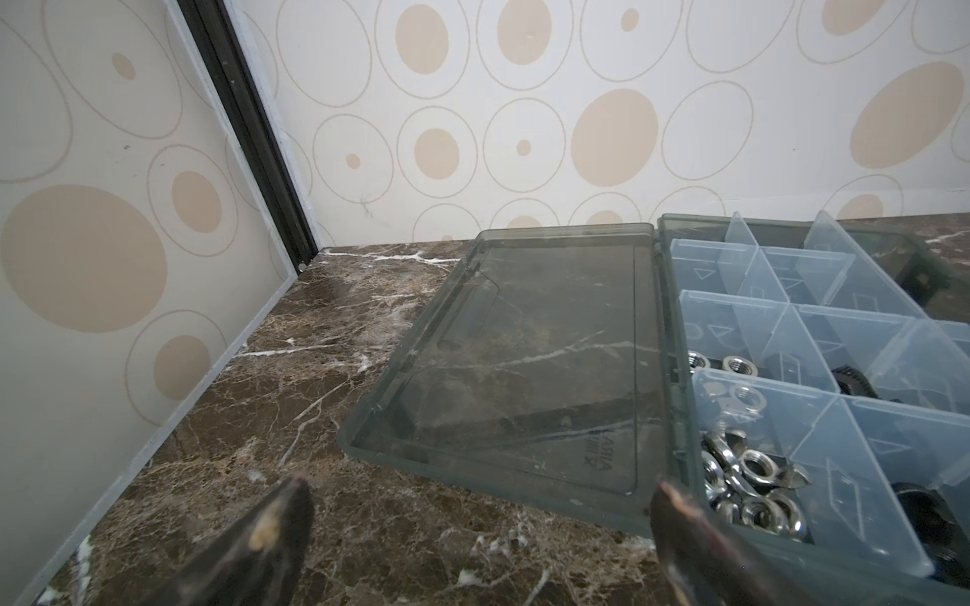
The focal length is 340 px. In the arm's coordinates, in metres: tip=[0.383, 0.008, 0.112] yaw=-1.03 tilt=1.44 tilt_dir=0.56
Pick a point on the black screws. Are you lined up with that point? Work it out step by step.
Black screws: pixel (852, 383)
Spot straight below the gripper: below the picture
Offset right in the picture ≈ 0.221 m
Offset up in the picture ≈ 0.094 m
Picture right, in the arm's axes = (cos(yaw), sin(yaw)) = (cos(-1.03), sin(-1.03)) = (0.515, -0.857)
Picture up, in the arm's axes = (-sin(yaw), cos(yaw)) = (0.857, 0.515)
Move = offset right × picture right + offset up × picture up = 0.221 × (0.515, -0.857) + 0.094 × (0.857, 0.515) = (0.194, -0.141) m
Goal = tip + move = (0.383, 0.008) + (0.194, -0.141) = (0.577, -0.133) m
Distance to move = √(0.194² + (-0.141)²) = 0.240 m
Lined up (within 0.02 m)? 0.240 ≥ 0.02, so no
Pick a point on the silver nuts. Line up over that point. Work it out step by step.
Silver nuts: pixel (749, 471)
Spot straight below the gripper: below the picture
Offset right in the picture ≈ 0.144 m
Offset up in the picture ≈ 0.057 m
Picture right, in the arm's axes = (cos(yaw), sin(yaw)) = (cos(-1.03), sin(-1.03)) = (0.515, -0.857)
Picture up, in the arm's axes = (-sin(yaw), cos(yaw)) = (0.857, 0.515)
Move = offset right × picture right + offset up × picture up = 0.144 × (0.515, -0.857) + 0.057 × (0.857, 0.515) = (0.123, -0.094) m
Goal = tip + move = (0.383, 0.008) + (0.123, -0.094) = (0.506, -0.086) m
Distance to move = √(0.123² + (-0.094)²) = 0.155 m
Lined up before the move (within 0.02 m)? 0.155 ≥ 0.02, so no
